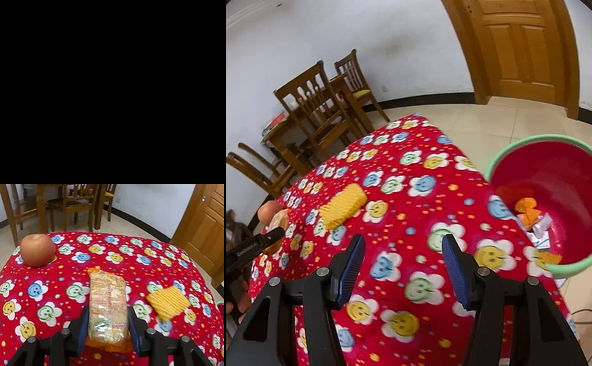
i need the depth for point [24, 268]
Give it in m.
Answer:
roughly 0.195 meters
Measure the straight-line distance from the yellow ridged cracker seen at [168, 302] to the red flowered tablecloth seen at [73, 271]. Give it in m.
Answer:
roughly 0.180 meters
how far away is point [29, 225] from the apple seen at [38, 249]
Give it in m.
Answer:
roughly 1.819 meters
